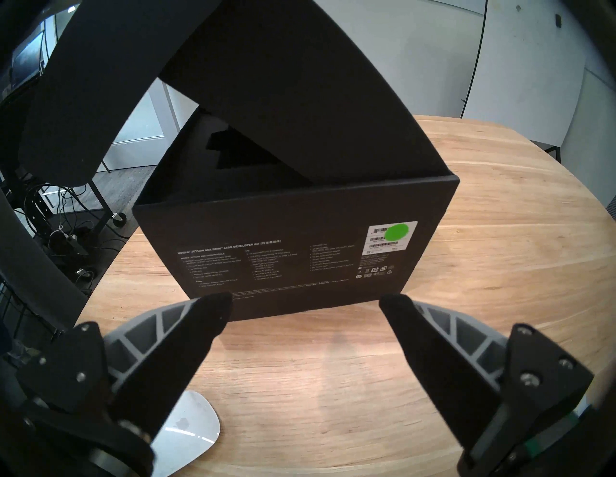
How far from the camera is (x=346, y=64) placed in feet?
0.304

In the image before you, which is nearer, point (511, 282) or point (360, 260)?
point (360, 260)

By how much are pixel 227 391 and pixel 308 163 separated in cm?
20.3

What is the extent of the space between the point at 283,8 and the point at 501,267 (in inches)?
14.16

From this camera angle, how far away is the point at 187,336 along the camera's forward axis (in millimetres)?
76

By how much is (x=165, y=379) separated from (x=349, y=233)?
136mm

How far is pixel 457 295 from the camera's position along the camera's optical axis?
0.828 ft

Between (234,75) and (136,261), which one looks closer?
(234,75)

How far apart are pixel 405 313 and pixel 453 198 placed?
0.371 m

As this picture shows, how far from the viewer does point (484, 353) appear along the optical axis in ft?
0.201

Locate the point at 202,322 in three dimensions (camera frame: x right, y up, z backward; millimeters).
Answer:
(-39, -35, -86)

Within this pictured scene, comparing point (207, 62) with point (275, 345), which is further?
point (275, 345)

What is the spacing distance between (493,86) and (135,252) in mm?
2211

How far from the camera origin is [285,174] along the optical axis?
154 millimetres

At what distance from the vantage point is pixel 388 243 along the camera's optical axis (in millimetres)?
182

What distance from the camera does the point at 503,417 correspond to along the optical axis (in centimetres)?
4.0

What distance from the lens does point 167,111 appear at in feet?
5.654

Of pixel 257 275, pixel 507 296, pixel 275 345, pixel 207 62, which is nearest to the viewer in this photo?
pixel 207 62

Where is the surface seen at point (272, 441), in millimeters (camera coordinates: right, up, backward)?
(-26, -169, -163)

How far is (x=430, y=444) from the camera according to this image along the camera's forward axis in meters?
0.153

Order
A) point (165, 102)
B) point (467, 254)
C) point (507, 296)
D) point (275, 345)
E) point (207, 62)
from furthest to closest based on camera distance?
point (165, 102) → point (467, 254) → point (507, 296) → point (275, 345) → point (207, 62)

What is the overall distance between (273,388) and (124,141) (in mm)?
2548

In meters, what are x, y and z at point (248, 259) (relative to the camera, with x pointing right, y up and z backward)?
(-0.042, -0.020, -0.170)
